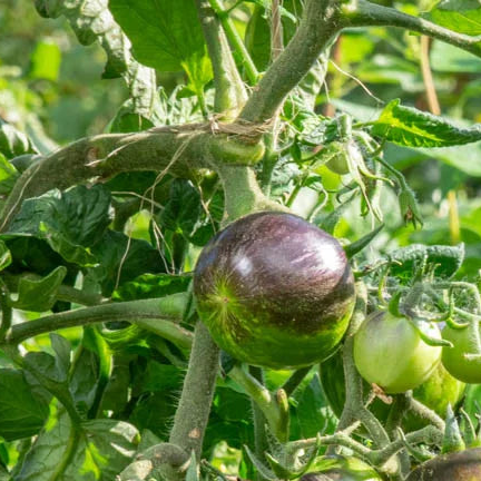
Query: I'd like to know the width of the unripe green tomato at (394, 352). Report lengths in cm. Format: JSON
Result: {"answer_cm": 2.7}
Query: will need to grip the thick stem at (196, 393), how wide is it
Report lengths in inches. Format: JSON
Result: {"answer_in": 0.4}
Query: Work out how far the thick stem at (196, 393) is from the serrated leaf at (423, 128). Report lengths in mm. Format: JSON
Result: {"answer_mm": 136}
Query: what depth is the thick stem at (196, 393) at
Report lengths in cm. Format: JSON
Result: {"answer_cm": 60.1}
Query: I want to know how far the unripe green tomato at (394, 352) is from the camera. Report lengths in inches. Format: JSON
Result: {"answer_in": 22.9}
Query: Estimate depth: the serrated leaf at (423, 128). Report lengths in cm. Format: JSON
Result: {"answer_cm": 65.7}
